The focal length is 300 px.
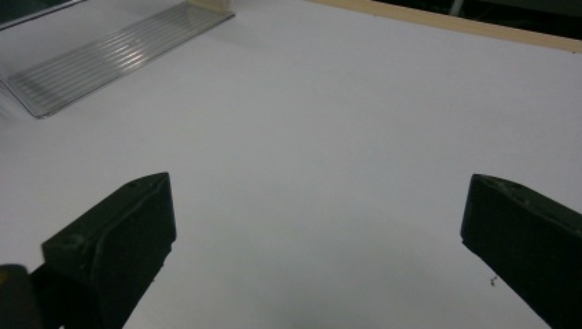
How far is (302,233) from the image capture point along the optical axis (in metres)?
0.174

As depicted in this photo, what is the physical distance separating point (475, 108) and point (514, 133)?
3.4 cm

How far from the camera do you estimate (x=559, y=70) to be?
27.1cm

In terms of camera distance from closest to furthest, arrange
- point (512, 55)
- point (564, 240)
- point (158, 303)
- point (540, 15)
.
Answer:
point (564, 240), point (158, 303), point (512, 55), point (540, 15)

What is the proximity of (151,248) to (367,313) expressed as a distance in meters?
0.112

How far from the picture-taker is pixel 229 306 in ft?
0.489

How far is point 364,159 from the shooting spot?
0.690 feet

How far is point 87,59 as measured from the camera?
0.317 m

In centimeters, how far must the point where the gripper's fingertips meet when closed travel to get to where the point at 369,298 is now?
7.7

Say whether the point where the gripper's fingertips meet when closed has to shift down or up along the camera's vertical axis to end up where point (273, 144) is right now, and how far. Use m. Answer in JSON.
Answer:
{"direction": "up", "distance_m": 0.021}

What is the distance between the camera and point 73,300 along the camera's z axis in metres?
0.055

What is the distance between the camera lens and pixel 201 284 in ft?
0.516

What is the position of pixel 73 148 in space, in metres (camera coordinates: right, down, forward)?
(-0.168, -0.012, 0.229)

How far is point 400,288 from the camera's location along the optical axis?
151 millimetres

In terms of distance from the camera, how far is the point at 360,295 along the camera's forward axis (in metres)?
0.150

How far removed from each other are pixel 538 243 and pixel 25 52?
46.4cm

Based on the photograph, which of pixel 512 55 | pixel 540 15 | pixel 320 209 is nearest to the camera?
pixel 320 209

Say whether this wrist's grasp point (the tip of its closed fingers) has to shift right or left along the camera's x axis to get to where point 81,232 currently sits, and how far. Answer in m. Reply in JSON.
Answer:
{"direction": "left", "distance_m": 0.051}

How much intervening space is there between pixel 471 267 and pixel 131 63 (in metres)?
0.342

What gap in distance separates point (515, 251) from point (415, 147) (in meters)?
0.150

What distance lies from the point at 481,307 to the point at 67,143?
296 mm

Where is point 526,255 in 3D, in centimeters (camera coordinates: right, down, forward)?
(5.7, 2.2, 7.2)

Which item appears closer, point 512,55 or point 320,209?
point 320,209

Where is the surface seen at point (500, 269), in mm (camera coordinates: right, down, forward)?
(56, 28, 79)

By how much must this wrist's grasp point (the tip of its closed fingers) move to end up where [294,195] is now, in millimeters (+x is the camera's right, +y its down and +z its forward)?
(-6, 14, 80)

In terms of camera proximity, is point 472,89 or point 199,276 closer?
point 199,276

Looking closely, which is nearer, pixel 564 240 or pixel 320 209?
pixel 564 240
